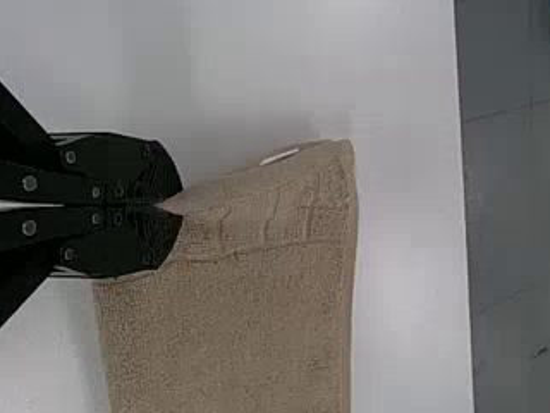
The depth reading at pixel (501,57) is 1319 mm.
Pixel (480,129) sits 1351 mm from the camera.
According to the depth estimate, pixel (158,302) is 238 mm from the camera.
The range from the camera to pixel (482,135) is 1358 mm.
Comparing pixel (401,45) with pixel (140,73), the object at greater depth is pixel (401,45).
